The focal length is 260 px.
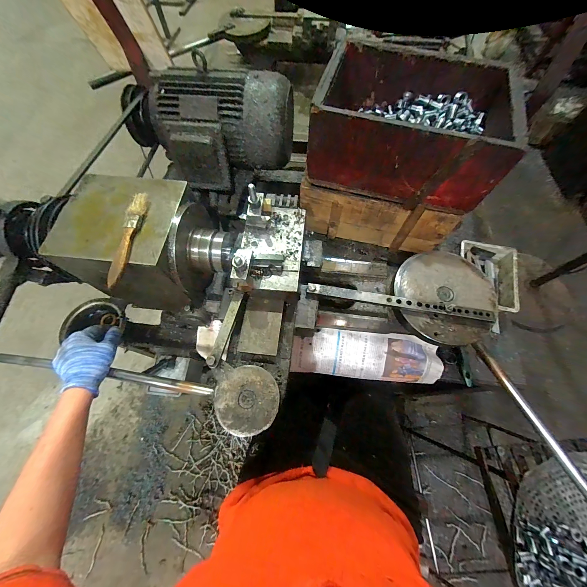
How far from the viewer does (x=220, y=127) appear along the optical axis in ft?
1.724

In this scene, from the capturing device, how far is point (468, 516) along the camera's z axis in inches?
40.25

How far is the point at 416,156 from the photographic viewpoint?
44.9 centimetres

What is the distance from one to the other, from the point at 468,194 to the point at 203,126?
1.752 ft

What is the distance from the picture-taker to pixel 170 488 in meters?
1.079

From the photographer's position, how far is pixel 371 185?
529 mm

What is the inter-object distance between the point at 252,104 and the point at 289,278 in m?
0.378

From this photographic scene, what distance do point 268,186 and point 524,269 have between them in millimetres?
1438

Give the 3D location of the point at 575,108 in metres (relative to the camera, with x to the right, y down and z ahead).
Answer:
(1.948, -1.275, 1.766)

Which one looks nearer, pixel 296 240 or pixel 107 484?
pixel 296 240

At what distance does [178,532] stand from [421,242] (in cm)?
137.8

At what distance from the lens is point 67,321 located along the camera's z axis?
575 mm

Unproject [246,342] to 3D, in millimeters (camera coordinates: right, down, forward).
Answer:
(-81, 85, 440)

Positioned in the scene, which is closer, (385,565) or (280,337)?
(385,565)

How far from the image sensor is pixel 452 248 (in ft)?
2.363

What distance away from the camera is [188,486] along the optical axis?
1.079 meters

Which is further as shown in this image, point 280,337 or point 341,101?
point 341,101

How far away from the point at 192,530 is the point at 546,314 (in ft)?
6.327

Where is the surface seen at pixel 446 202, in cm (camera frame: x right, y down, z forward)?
(30.4, -18.1, 50.9)

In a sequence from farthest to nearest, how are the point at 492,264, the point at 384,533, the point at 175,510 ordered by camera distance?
the point at 175,510 > the point at 492,264 > the point at 384,533

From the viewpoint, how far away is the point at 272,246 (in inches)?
18.41

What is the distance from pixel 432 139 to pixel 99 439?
63.74 inches

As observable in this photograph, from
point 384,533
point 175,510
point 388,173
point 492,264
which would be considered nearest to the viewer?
point 384,533
